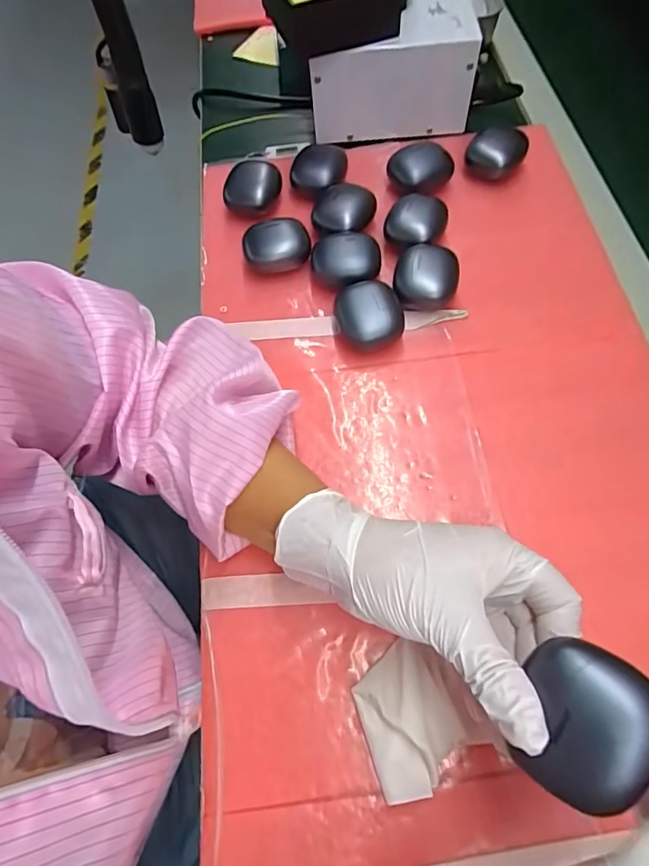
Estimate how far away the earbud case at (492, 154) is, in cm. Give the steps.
Edges: (464, 154), (526, 154)
Physical size ≈ 5.9 cm
Size in the image = 526 - 464 = 62 px
Focal length ≈ 480 px
Distance = focal length × physical size / size in the image = 480 × 5.9 / 62 = 45.7 cm
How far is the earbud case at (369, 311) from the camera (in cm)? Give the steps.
Edges: (333, 315), (404, 315)
Physical size ≈ 5.6 cm
Size in the image = 404 - 333 = 71 px
Distance = focal length × physical size / size in the image = 480 × 5.6 / 71 = 37.9 cm
